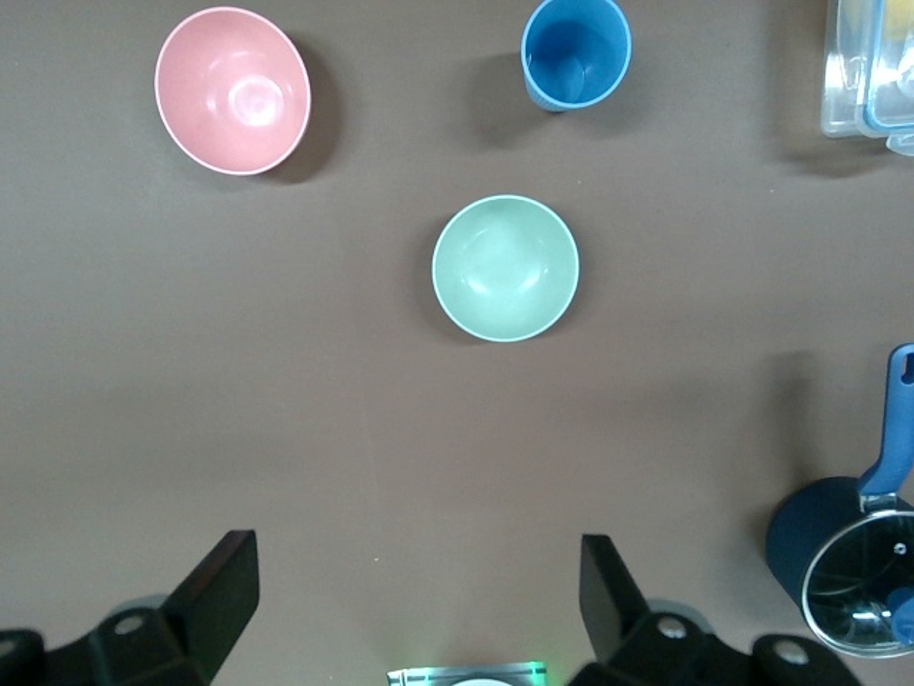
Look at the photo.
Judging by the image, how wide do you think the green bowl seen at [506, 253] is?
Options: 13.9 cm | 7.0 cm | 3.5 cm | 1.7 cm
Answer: 13.9 cm
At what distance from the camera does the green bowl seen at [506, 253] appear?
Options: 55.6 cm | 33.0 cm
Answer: 55.6 cm
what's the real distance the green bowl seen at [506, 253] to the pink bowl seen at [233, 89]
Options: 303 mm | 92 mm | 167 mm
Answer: 303 mm
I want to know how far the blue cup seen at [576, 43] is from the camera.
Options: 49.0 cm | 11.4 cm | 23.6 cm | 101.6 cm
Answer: 49.0 cm
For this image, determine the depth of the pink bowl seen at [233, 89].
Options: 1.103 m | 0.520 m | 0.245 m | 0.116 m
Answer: 0.520 m
